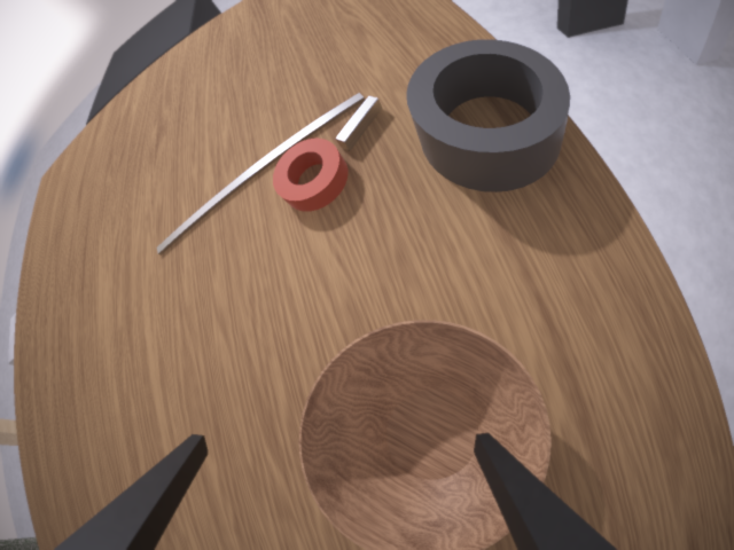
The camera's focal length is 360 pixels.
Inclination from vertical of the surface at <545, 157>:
0 degrees
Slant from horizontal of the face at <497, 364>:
59 degrees
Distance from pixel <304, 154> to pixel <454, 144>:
0.131 m
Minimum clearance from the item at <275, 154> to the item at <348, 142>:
0.013 m
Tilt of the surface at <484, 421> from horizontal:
45 degrees
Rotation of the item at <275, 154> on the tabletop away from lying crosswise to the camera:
29 degrees
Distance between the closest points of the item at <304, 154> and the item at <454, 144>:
0.062 m
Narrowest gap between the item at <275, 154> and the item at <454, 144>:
0.062 m
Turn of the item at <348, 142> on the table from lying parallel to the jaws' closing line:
54 degrees
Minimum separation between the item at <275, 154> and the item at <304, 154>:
0.019 m
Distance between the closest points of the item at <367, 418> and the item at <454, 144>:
0.103 m
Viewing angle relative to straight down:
25 degrees
